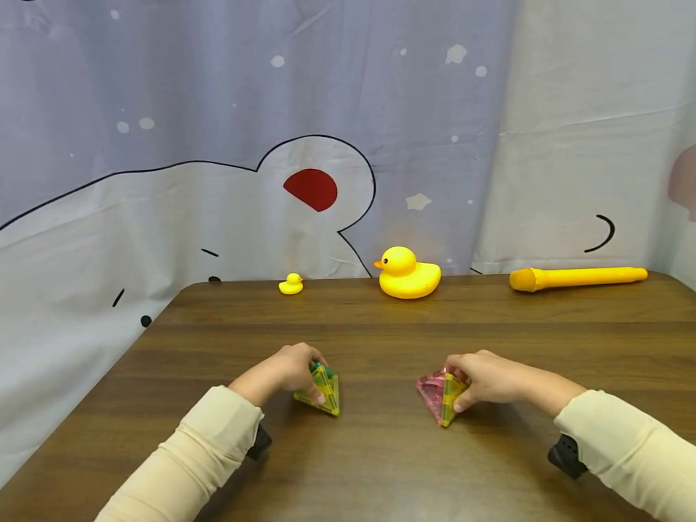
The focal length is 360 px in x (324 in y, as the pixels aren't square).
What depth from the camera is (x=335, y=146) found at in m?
0.650

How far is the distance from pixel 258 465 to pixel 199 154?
0.574 meters

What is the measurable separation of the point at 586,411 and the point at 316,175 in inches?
22.15

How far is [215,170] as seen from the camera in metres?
0.683

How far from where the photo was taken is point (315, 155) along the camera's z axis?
66.3 centimetres

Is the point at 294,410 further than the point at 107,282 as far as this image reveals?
No

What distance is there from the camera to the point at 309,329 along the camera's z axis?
647mm

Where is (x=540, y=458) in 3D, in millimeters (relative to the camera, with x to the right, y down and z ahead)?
(213, 243, 408)

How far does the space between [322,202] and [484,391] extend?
472 mm

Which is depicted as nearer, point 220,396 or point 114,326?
point 220,396

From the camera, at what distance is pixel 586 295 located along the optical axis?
0.678 metres

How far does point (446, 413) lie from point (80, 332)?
60.3cm

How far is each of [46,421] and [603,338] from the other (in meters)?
0.837

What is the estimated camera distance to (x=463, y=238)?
2.413 feet

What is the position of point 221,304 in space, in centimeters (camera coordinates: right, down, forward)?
(-27.1, 10.2, 74.1)

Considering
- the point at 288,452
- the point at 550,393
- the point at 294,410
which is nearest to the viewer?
the point at 550,393

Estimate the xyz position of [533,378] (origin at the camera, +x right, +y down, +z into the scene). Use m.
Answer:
(0.192, 0.135, 0.381)

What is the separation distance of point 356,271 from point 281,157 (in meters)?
0.311

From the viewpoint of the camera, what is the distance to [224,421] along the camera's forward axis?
33.9cm

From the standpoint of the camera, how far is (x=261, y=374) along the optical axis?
0.394 metres

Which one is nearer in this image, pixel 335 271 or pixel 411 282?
pixel 411 282

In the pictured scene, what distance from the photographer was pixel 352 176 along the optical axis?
0.677 m

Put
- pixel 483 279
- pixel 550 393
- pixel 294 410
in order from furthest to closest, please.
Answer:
pixel 483 279 → pixel 294 410 → pixel 550 393
